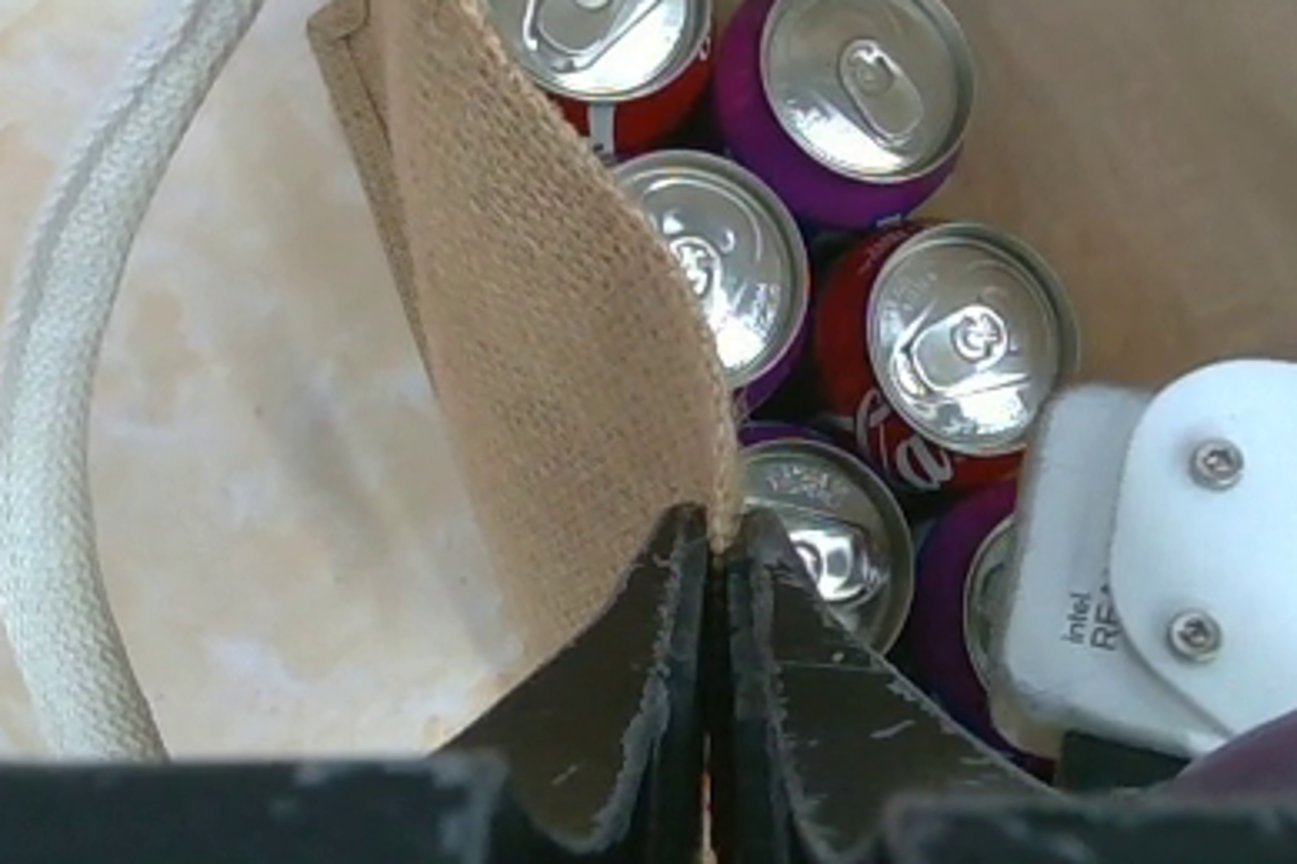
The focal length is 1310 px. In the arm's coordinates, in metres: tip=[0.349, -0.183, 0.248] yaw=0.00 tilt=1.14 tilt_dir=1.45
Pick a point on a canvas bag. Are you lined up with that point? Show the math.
Canvas bag: pixel (548, 241)
Going straight down, the gripper lands at: (534, 648)
Gap right in the image ≈ -0.021 m
Gap up in the image ≈ 0.033 m
Image right, in the arm's axes = (cos(yaw), sin(yaw)) = (cos(0.00), sin(0.00)) = (1.000, 0.000)
Image up, in the arm's axes = (-sin(yaw), cos(yaw)) = (0.000, 1.000)
Move = gap right * image right + gap up * image up = -0.021 * (1.000, 0.000) + 0.033 * (0.000, 1.000) = (-0.021, 0.033) m
Target = tip + move = (0.349, -0.183) + (-0.021, 0.033) = (0.328, -0.150) m
Length of the move = sqrt((-0.021)^2 + 0.033^2) = 0.039 m
Lined up (within 0.02 m)? 0.039 >= 0.02, so no
